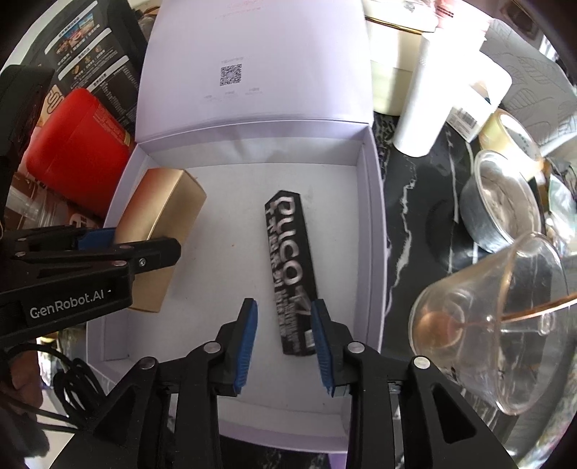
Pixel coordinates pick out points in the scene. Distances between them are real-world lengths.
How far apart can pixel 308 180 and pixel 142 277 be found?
6.11 inches

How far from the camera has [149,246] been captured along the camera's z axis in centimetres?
11.3

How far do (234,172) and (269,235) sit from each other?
83 millimetres

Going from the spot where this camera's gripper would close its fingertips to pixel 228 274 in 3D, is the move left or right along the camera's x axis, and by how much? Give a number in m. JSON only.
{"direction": "left", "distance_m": 0.047}

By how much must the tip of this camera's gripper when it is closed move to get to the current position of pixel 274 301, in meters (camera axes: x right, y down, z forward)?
(-0.008, 0.006, 0.039)

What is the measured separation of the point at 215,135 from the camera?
17.0cm

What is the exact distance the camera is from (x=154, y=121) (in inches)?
6.38

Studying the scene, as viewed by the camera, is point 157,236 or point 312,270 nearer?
point 157,236

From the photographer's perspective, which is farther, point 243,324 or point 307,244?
point 307,244

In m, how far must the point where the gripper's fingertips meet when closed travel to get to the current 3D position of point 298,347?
0.040

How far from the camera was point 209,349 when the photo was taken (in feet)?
0.239

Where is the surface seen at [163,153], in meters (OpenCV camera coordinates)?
(-0.125, -0.096, 0.191)

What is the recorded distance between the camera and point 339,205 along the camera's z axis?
0.599ft

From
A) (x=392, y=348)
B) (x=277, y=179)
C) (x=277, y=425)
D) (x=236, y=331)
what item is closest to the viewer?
(x=236, y=331)

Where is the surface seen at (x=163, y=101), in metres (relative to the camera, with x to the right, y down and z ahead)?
(-0.114, -0.137, 0.154)

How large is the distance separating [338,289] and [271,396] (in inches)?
4.01

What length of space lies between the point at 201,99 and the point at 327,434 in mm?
271

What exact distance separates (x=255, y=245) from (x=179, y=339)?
0.357ft

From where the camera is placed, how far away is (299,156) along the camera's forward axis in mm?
190

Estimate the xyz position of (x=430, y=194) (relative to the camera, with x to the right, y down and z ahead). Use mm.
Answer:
(143, -51, 178)

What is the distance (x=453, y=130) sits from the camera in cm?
19.6

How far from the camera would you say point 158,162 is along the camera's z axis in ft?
0.680

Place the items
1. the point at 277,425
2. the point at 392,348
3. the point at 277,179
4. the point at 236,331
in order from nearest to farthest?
the point at 236,331 → the point at 277,425 → the point at 392,348 → the point at 277,179

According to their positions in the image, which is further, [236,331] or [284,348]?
[284,348]

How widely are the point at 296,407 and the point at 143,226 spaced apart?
0.573ft

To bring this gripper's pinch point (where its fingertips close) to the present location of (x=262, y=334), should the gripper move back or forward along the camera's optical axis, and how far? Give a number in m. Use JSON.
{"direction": "forward", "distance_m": 0.033}

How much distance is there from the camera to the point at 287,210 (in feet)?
0.534
